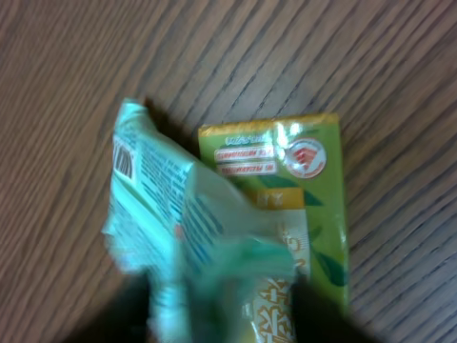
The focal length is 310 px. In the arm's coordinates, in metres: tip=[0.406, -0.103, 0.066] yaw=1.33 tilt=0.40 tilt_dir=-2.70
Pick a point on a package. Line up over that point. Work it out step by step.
Package: pixel (187, 230)
Where the gripper would land: (218, 283)
Offset right in the image: about -0.011 m
Offset up in the image: about 0.015 m
Image right, in the arm's axes = (cos(yaw), sin(yaw)) = (cos(1.33), sin(1.33)) = (0.238, 0.971)
Image up, in the arm's axes = (-sin(yaw), cos(yaw)) = (-0.971, 0.238)
Move = offset right * image right + offset up * image up = -0.011 * (0.238, 0.971) + 0.015 * (-0.971, 0.238) = (-0.017, -0.007) m
Target = tip + move = (0.406, -0.103) + (-0.017, -0.007) = (0.389, -0.110) m
Distance to move = sqrt((-0.017)^2 + (-0.007)^2) = 0.018 m
Lined up before the move (within 0.02 m)? 0.018 < 0.02, so yes
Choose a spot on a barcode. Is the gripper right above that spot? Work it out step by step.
Barcode: pixel (123, 156)
Where the gripper would land: (218, 283)
Offset right in the image: about -0.060 m
Offset up in the image: about 0.034 m
Image right, in the arm's axes = (cos(yaw), sin(yaw)) = (cos(1.33), sin(1.33)) = (0.238, 0.971)
Image up, in the arm's axes = (-sin(yaw), cos(yaw)) = (-0.971, 0.238)
Move = offset right * image right + offset up * image up = -0.060 * (0.238, 0.971) + 0.034 * (-0.971, 0.238) = (-0.047, -0.050) m
Target = tip + move = (0.406, -0.103) + (-0.047, -0.050) = (0.359, -0.153) m
Distance to move = sqrt((-0.047)^2 + (-0.050)^2) = 0.069 m
Lined up (within 0.02 m)? 0.069 >= 0.02, so no
